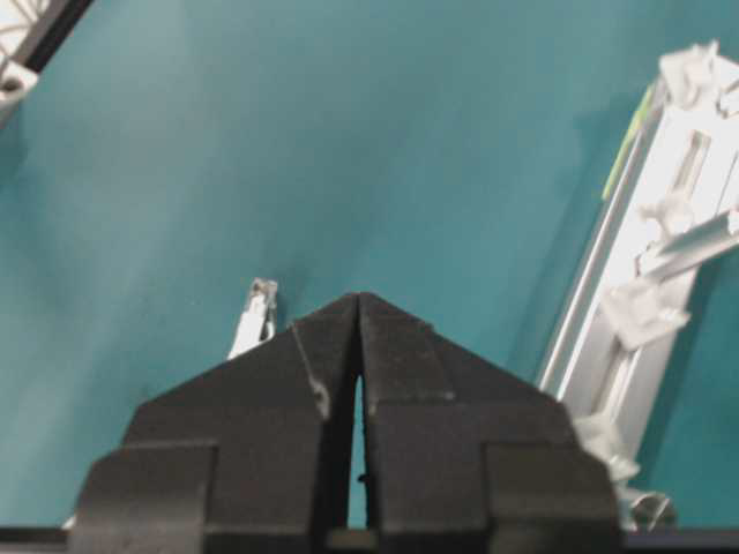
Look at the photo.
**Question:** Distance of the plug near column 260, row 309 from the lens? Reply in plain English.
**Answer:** The camera depth at the plug near column 260, row 309 is 25.0cm.

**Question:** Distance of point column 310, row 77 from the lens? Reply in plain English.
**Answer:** The camera depth at point column 310, row 77 is 29.1cm.

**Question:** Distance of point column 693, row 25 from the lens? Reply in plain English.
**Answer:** The camera depth at point column 693, row 25 is 32.5cm.

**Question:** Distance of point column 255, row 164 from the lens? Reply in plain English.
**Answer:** The camera depth at point column 255, row 164 is 27.7cm.

